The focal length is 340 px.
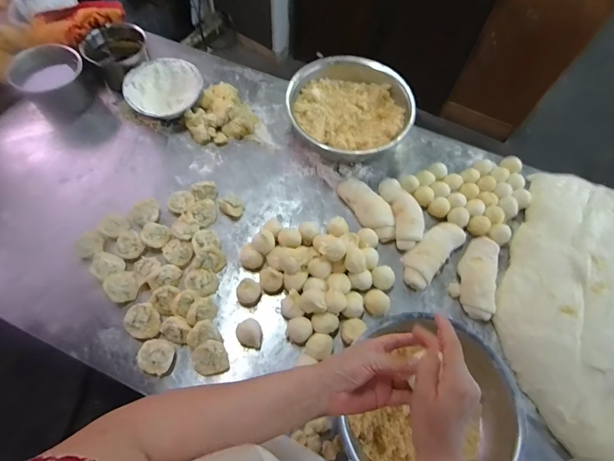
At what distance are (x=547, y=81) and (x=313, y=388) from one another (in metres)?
1.897

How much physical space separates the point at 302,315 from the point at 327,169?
0.365m

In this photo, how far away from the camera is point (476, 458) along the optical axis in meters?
0.534

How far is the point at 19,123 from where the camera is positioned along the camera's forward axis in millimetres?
839

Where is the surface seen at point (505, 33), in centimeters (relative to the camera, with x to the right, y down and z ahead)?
(91.2, -90.4, 157.2)

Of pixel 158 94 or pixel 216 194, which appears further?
pixel 158 94

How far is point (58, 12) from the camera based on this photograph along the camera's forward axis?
93.5 centimetres

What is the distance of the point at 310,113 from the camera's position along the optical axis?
81.2 centimetres

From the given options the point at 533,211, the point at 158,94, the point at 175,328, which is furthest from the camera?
the point at 158,94

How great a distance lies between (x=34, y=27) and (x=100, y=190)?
1.610ft

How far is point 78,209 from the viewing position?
2.387 feet

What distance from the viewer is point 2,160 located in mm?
783

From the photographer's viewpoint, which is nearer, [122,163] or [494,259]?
[494,259]

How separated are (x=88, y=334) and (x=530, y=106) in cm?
208.9

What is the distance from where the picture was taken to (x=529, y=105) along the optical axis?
1.761 meters

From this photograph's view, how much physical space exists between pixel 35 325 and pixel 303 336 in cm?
49.8

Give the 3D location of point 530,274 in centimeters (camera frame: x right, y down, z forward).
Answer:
(43.2, 8.5, 66.2)

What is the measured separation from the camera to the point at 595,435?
558 mm

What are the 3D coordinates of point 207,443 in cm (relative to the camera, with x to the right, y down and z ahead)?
(-10.1, 21.6, 34.8)

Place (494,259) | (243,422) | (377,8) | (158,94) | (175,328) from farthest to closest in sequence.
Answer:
(377,8), (158,94), (494,259), (175,328), (243,422)

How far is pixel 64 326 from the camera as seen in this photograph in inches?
25.03

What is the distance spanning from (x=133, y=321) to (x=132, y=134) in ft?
1.560

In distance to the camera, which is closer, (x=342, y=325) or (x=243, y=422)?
(x=243, y=422)
